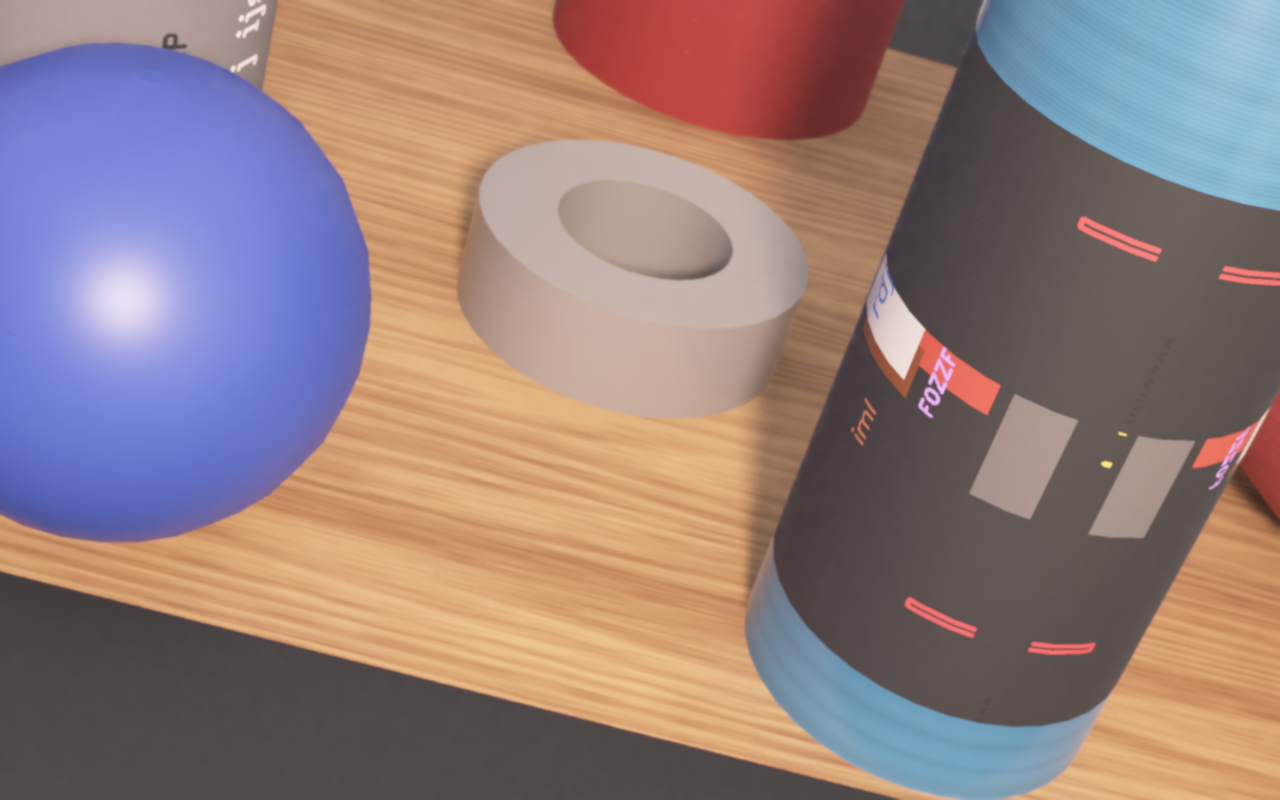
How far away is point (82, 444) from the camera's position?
0.241 m

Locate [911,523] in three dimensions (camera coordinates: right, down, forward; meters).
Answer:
(0.036, 0.016, 0.260)

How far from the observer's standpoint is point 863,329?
0.876ft

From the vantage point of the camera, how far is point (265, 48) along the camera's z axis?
314mm

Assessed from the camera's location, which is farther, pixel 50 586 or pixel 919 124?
pixel 919 124

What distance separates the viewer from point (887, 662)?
270mm

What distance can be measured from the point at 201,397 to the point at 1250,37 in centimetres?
12.9

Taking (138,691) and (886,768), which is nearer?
(138,691)

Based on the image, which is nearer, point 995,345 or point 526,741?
point 995,345

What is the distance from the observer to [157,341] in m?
0.238

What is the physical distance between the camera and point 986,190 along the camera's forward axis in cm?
23.9

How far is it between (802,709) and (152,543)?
95 millimetres

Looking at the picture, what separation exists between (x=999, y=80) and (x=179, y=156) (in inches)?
3.91

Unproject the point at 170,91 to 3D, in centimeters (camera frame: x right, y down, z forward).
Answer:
(-5.9, -3.9, 24.8)

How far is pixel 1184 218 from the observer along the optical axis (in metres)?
0.227

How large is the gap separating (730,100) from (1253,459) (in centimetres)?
14.6

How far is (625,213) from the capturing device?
366 mm

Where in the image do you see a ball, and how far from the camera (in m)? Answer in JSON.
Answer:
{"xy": [164, 293], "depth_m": 0.237}
